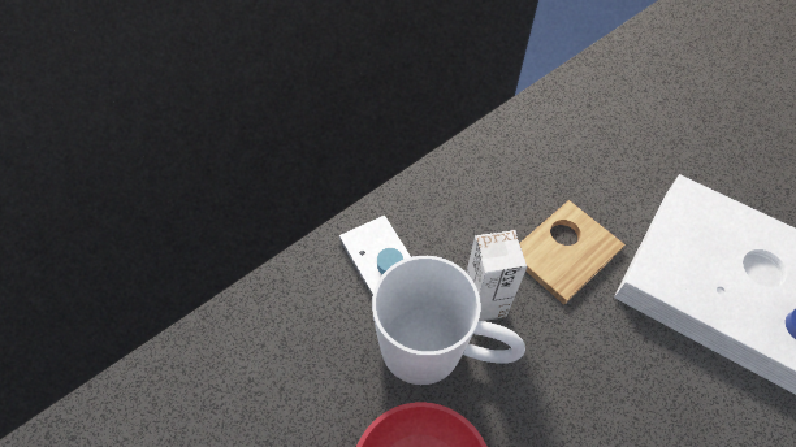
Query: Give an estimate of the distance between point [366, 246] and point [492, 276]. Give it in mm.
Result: 141 millimeters
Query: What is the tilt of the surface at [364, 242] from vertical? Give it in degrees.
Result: 90 deg
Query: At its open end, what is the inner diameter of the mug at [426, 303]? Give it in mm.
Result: 72 millimeters
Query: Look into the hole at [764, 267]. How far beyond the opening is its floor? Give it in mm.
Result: 9 millimeters
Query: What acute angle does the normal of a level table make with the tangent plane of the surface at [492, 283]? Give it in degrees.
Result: 0 deg
